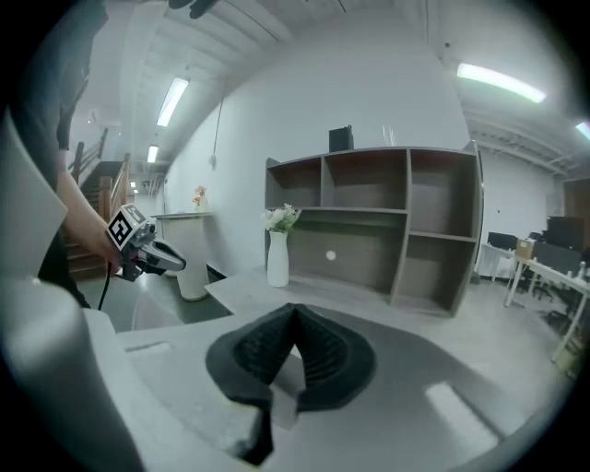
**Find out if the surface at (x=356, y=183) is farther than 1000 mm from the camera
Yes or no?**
no

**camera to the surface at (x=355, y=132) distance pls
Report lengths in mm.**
555 mm

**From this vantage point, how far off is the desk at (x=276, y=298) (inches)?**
19.6 in

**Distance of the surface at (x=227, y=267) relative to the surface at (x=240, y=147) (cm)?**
115.9 cm

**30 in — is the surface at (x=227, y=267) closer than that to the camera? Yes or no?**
no

